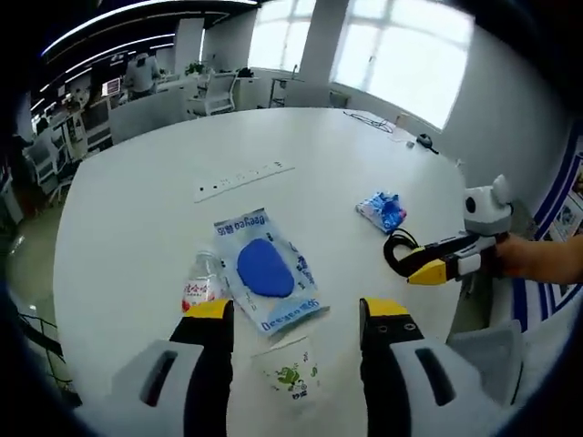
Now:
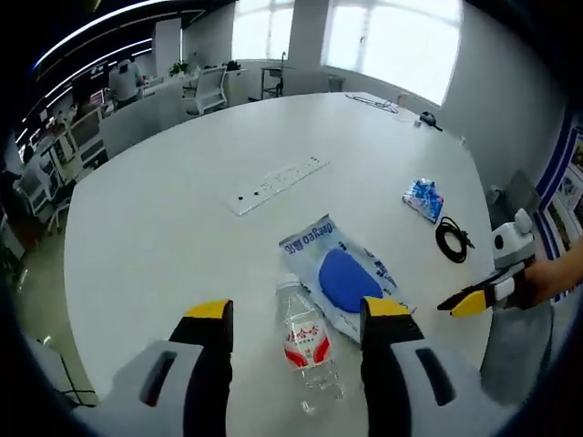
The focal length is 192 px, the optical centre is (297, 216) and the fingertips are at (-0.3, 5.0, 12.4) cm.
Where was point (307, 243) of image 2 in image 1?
[238, 228]
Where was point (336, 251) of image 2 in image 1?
[261, 240]
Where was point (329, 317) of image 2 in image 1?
[233, 290]
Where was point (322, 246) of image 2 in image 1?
[251, 234]
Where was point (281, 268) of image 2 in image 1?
[209, 244]
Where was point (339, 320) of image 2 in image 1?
[242, 296]
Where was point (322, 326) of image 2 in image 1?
[213, 288]
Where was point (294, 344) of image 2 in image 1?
[186, 294]
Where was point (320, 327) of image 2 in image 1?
[210, 288]
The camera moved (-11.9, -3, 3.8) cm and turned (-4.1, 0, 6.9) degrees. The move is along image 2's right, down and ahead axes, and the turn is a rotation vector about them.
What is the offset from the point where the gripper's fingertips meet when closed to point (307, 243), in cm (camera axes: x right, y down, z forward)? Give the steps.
Same point in image 1: (238, 228)
Lens distortion: small
With the camera's turn undone = (238, 228) rotated by (4.1, 0, -6.9) degrees = (239, 221)
Parallax in x = 239 - 307 = -68 px
Pixels from centre = 239 - 297 = -58 px
Depth = (focal length * move right - pixels from centre * move ahead) / parallax = (192 * (-11.9) - (-58) * 3.8) / (-68) = (-2284.8 - (-220.4)) / (-68) = -2064.4 / (-68) = 30.4 cm
Right of the camera = (x - centre x) * depth / focal length = (307 - 297) * 30.4 / 192 = 1.6 cm
Down from the camera = (y - centre y) * depth / focal length = (243 - 216) * 30.4 / 192 = 4.3 cm
From the fingertips = (right, down, depth) - fingertips = (1.6, 4.3, 30.4) - (-0.3, 5.0, 12.4) = (1.9, -0.7, 18.0) cm
Between the fingers? no
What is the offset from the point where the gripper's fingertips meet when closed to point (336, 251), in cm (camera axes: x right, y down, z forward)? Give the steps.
Same point in image 1: (261, 240)
Lens distortion: small
With the camera's turn undone = (261, 240) rotated by (4.1, 0, -6.9) degrees = (264, 230)
Parallax in x = 264 - 336 = -72 px
Pixels from centre = 264 - 297 = -33 px
Depth = (focal length * move right - pixels from centre * move ahead) / parallax = (192 * (-11.9) - (-33) * 3.8) / (-72) = (-2284.8 - (-125.4)) / (-72) = -2159.4 / (-72) = 30.0 cm
Right of the camera ≈ 6.3 cm
Down from the camera ≈ 5.6 cm
From the fingertips = (right, down, depth) - fingertips = (6.3, 5.6, 30.0) - (-0.3, 5.0, 12.4) = (6.6, 0.6, 17.6) cm
Between the fingers? no
